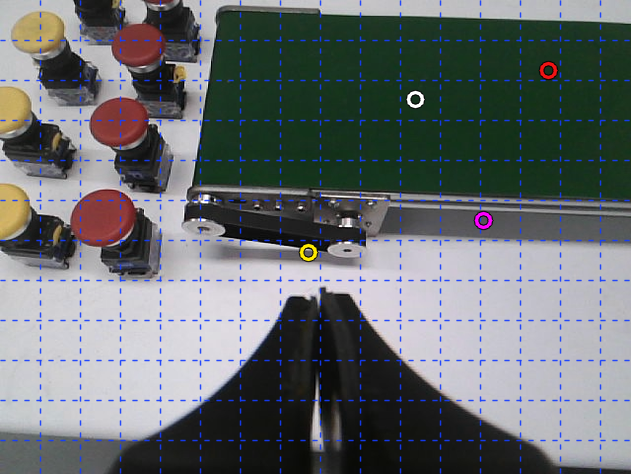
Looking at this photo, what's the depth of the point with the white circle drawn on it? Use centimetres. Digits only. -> 33.9
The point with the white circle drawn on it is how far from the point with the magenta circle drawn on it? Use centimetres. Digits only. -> 11.1
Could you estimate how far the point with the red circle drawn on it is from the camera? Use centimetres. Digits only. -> 34.7
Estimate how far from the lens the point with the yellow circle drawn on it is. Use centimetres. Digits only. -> 36.8
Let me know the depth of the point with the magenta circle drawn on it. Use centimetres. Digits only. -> 37.5
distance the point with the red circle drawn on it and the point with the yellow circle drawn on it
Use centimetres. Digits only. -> 21.6
